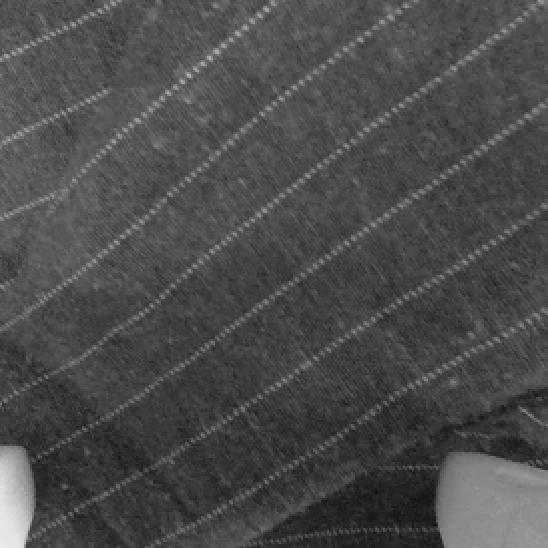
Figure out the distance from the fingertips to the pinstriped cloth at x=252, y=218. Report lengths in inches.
~1.7 inches
